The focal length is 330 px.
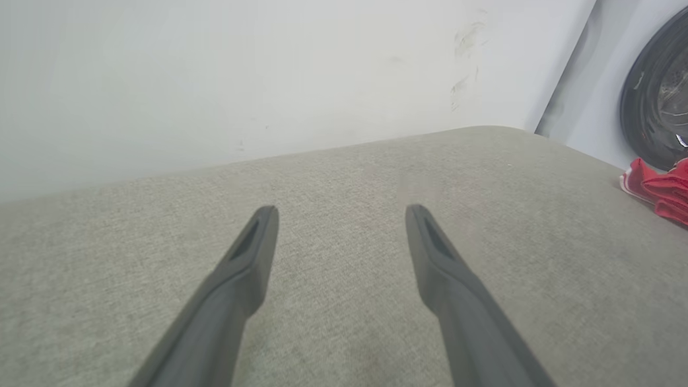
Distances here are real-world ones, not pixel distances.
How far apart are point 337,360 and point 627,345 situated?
0.160 metres

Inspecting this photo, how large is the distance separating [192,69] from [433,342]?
1.277 feet

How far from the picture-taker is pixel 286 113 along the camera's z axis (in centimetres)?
48.8

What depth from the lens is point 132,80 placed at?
356 mm

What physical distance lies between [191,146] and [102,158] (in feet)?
0.324

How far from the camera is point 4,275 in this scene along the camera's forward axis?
6.28 inches

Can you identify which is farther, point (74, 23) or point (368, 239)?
point (74, 23)

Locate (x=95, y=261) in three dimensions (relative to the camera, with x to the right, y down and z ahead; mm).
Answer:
(-134, 36, 175)

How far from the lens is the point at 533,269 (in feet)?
0.688

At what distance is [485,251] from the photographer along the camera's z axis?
0.718 ft

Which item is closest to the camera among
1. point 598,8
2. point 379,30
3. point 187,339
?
point 187,339

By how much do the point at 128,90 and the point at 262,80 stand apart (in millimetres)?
158

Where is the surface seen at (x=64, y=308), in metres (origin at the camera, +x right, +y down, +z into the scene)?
(-0.128, 0.052, 0.147)

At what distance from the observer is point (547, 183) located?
33.7 cm

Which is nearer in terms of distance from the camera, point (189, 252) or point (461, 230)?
point (189, 252)

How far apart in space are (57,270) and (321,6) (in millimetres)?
420

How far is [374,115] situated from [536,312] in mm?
465

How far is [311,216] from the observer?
0.762ft

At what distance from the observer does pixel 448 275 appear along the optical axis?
0.073m

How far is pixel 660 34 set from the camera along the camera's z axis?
639 mm

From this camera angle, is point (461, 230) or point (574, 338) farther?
point (461, 230)

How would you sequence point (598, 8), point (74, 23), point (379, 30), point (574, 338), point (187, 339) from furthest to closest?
point (598, 8) → point (379, 30) → point (74, 23) → point (574, 338) → point (187, 339)

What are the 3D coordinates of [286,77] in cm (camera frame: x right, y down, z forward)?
(-8.2, -16.5, 46.0)
